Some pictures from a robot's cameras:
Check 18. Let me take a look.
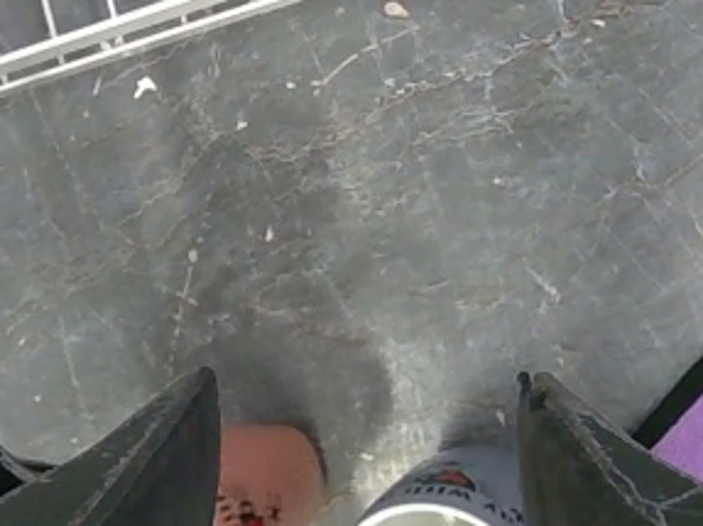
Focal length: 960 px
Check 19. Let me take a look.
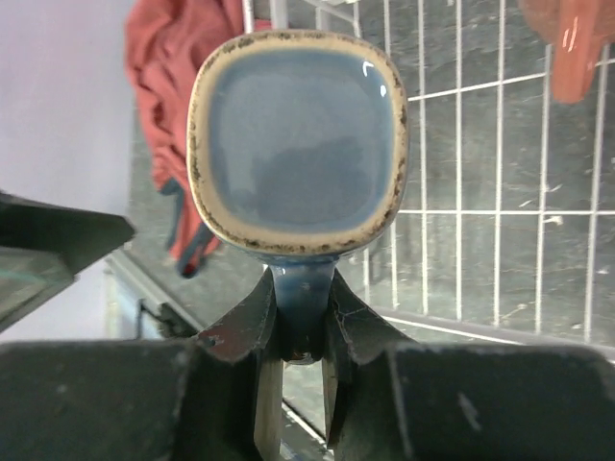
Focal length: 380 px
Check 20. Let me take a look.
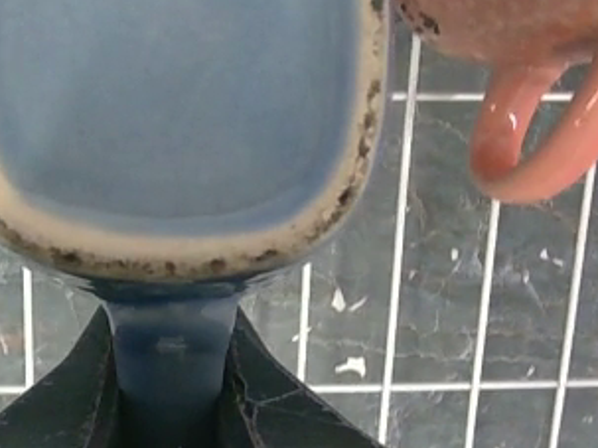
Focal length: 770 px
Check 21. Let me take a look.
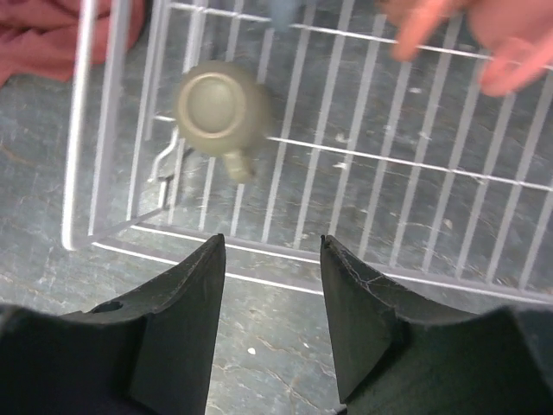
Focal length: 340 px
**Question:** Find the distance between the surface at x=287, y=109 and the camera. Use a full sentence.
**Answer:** From the lens, the surface at x=287, y=109 is about 30.0 cm away.

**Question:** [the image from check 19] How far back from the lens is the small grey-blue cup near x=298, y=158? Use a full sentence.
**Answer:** Relative to the camera, the small grey-blue cup near x=298, y=158 sits at a depth of 6.8 cm.

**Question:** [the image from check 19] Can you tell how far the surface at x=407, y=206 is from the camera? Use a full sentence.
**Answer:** The estimated depth of the surface at x=407, y=206 from the camera is 34.1 cm.

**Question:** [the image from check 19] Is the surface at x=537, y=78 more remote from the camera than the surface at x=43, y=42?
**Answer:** no

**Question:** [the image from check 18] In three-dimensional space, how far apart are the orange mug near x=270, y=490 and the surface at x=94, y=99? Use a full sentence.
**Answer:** Going straight from the orange mug near x=270, y=490 to the surface at x=94, y=99 covers 18.2 cm.

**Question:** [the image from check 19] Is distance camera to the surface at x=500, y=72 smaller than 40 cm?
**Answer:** yes

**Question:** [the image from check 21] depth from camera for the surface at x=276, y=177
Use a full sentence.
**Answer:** The surface at x=276, y=177 appears at a camera distance of 31.1 cm.

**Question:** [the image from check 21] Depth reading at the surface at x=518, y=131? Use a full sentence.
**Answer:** The surface at x=518, y=131 appears at a camera distance of 29.2 cm.

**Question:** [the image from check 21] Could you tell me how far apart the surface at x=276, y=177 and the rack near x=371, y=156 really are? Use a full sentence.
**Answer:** The actual distance between the surface at x=276, y=177 and the rack near x=371, y=156 is close to 8.8 cm.

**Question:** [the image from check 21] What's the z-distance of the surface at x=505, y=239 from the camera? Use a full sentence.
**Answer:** The z-distance from the camera to the surface at x=505, y=239 is 30.7 cm.

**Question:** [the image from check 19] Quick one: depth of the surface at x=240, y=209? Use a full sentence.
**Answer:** The camera sees the surface at x=240, y=209 at a depth of 6.9 cm.

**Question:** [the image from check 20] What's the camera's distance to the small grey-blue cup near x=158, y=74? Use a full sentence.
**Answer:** The range from the camera to the small grey-blue cup near x=158, y=74 is 6.8 cm.

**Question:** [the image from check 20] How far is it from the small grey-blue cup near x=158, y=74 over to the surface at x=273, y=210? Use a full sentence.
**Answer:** From the small grey-blue cup near x=158, y=74 to the surface at x=273, y=210 it is 1.6 cm.

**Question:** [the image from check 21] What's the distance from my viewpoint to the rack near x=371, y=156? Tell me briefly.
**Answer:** The rack near x=371, y=156 sits 30.3 cm from the camera.

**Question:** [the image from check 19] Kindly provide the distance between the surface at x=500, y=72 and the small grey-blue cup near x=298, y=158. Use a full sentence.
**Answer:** A string stretched from the surface at x=500, y=72 to the small grey-blue cup near x=298, y=158 would measure 27.3 cm.

